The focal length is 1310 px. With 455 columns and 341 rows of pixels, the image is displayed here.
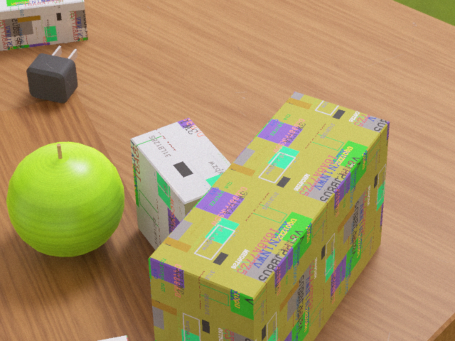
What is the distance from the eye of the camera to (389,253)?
81.7cm

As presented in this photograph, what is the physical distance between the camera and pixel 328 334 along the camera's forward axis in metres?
0.766

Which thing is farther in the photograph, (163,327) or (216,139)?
(216,139)

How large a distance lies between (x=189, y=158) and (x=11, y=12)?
266 mm

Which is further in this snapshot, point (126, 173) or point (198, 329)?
point (126, 173)

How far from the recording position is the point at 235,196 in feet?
2.331

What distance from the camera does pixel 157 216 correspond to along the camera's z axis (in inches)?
31.31

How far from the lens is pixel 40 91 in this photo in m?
0.938

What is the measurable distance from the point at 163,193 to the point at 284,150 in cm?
8.1

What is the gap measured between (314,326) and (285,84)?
0.253 metres

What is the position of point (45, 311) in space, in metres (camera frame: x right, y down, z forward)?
(-0.109, 0.084, 0.784)

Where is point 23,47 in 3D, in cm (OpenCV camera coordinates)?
(-15.5, -9.3, 99.6)

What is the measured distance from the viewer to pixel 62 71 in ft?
3.040

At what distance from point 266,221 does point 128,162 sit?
0.217m

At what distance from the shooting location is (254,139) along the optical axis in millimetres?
748

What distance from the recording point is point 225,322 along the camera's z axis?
674mm

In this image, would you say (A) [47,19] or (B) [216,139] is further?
(A) [47,19]
